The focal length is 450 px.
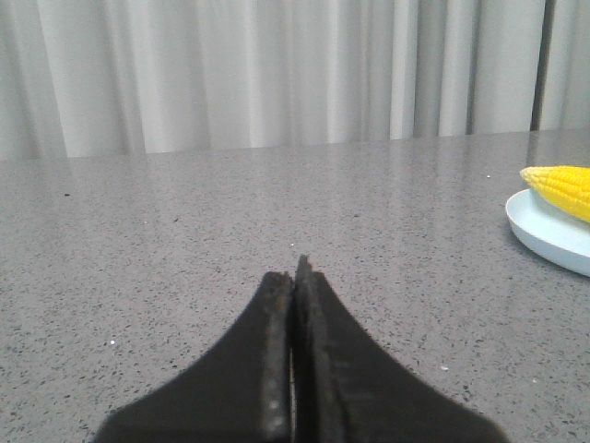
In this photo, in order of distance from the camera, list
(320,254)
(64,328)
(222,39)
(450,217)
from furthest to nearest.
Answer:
(222,39) → (450,217) → (320,254) → (64,328)

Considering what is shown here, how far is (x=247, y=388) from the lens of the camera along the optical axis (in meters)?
0.067

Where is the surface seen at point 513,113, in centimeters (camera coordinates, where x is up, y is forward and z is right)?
(15.1, 78.2, 37.3)

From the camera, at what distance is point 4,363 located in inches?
10.18

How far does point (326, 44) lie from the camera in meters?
0.722

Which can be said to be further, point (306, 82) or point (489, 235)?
point (306, 82)

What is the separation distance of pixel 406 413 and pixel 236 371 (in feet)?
0.086

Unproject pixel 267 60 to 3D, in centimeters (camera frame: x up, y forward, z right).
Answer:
(22.2, 71.7, -4.4)

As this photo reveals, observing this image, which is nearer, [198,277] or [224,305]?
[224,305]

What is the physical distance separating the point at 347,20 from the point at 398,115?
17.5 cm

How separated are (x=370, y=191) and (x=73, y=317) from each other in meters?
0.326

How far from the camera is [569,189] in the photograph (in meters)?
0.383

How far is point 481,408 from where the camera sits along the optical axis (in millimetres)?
213

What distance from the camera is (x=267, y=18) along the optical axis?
69.6 cm

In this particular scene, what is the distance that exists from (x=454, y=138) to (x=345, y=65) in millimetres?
216

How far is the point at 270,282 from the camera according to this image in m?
0.112

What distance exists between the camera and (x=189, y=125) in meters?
0.742

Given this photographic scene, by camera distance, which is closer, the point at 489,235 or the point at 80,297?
the point at 80,297

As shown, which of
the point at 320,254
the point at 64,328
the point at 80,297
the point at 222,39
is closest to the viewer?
the point at 64,328

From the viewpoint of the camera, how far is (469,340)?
26.0 centimetres

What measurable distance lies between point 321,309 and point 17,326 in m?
0.276

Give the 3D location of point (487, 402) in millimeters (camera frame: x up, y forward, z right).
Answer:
(-95, 216, 90)

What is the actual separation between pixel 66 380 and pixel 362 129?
0.626 m
